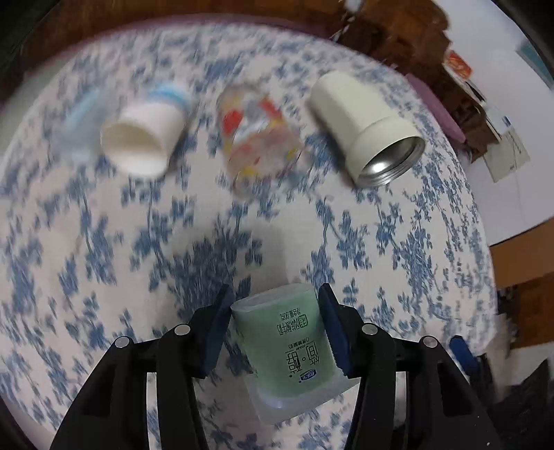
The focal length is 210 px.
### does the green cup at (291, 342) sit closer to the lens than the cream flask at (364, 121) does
yes

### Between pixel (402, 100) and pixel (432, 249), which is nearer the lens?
pixel (432, 249)

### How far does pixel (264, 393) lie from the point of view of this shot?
It's 3.5 inches away.

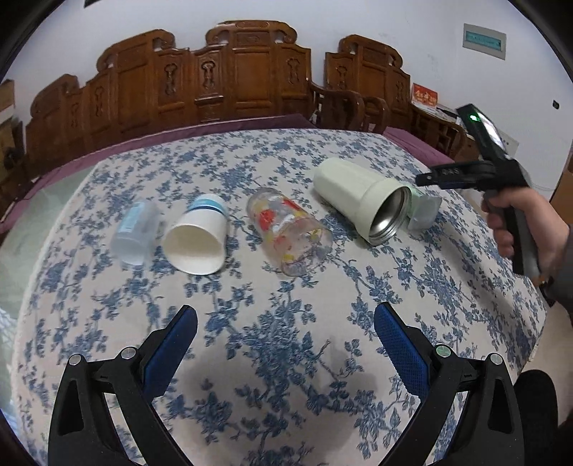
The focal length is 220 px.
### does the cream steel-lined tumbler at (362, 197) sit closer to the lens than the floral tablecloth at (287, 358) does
no

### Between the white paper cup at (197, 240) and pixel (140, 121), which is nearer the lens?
the white paper cup at (197, 240)

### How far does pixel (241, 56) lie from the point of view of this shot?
It's 34.9 inches away.

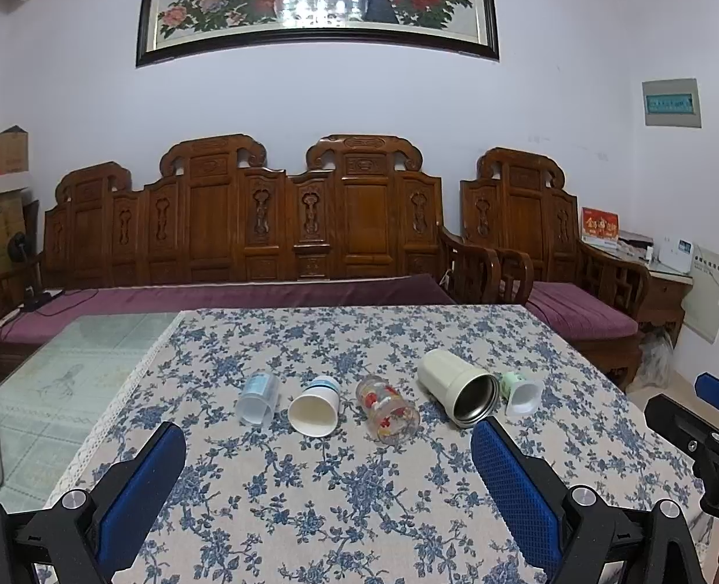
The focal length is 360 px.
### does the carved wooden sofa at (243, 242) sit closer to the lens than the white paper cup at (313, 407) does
no

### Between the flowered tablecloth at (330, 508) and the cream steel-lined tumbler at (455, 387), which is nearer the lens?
the flowered tablecloth

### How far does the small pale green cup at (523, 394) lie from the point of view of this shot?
It's 21.2 inches away.

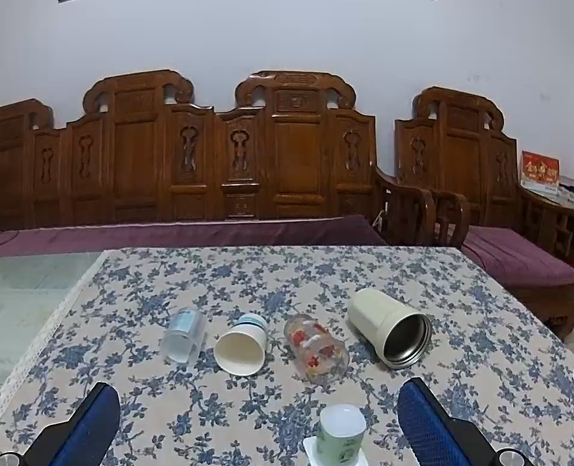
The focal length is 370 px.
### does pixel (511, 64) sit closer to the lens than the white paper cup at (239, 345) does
no

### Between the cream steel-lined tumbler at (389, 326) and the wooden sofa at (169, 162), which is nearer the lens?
the cream steel-lined tumbler

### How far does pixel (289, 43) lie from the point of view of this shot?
It's 60.2 inches away.

